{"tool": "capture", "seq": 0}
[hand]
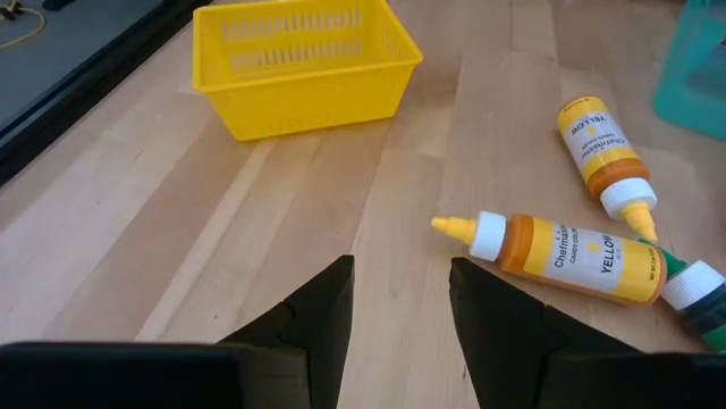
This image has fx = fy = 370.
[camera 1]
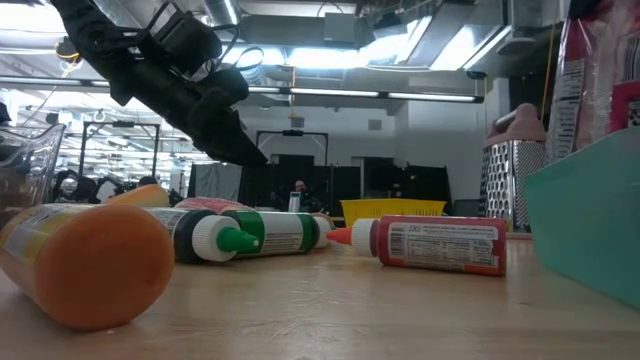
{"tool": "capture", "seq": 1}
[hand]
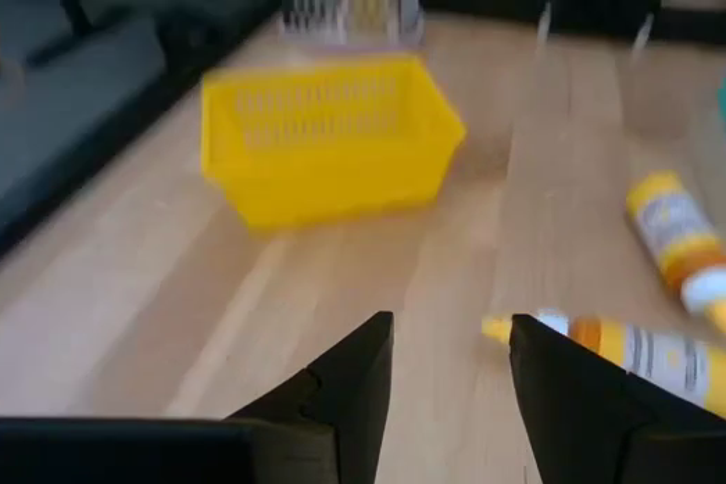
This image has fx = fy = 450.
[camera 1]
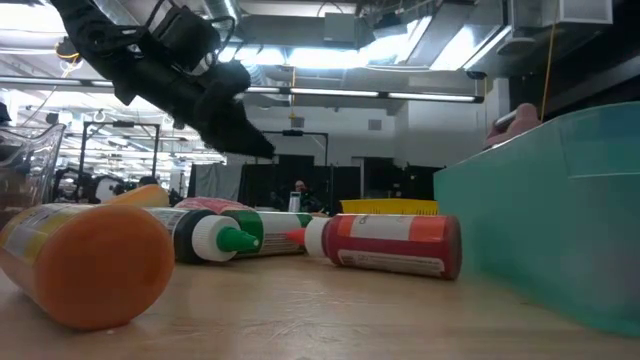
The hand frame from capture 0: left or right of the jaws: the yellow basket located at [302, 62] Left
